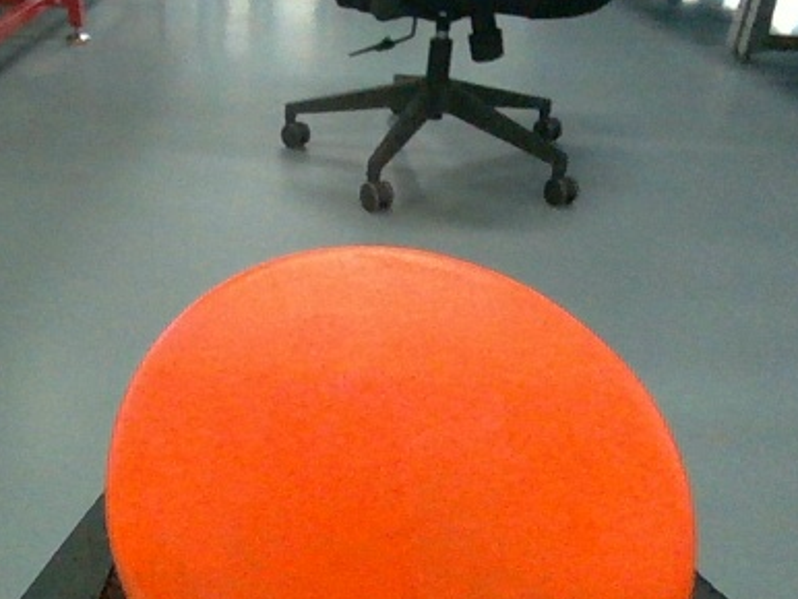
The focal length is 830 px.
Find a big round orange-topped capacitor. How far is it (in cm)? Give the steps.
Pixel: (404, 513)
Endpoints: (108, 518), (695, 518)
Span in pixels = 695 - 108 = 587 px
Physical span ≈ 4.5 cm
Depth = focal length · physical span / span in pixels = 830 · 4.5 / 587 = 6.4 cm
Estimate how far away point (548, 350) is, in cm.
6.8
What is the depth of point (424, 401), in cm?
6.6
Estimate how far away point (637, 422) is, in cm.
6.6
